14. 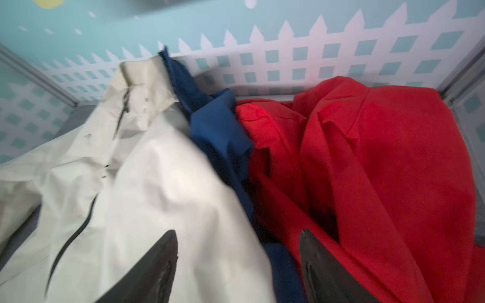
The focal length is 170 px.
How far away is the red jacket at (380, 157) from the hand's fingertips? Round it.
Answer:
0.15 m
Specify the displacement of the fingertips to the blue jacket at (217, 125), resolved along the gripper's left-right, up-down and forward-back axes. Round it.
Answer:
0.02 m left, 0.03 m up and 0.11 m forward
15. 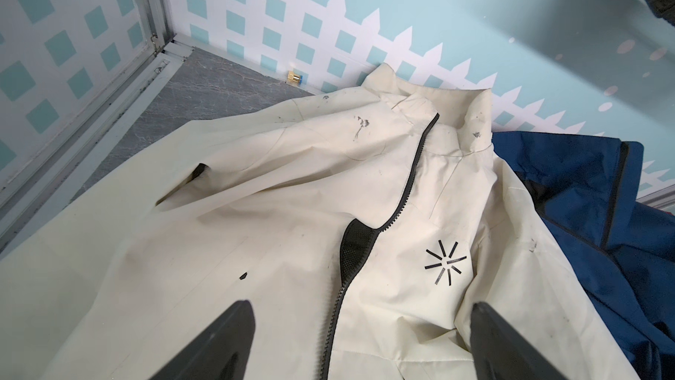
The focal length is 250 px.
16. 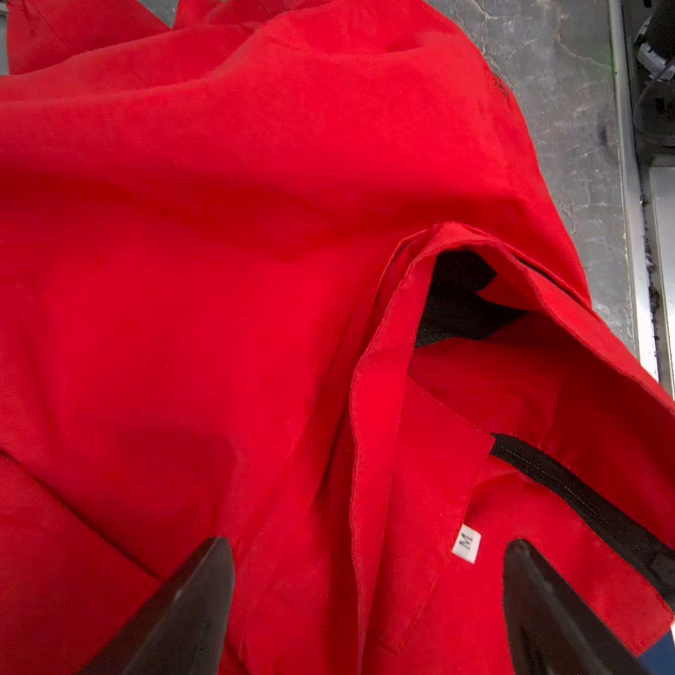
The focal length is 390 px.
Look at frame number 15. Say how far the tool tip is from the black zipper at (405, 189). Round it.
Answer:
0.20 m
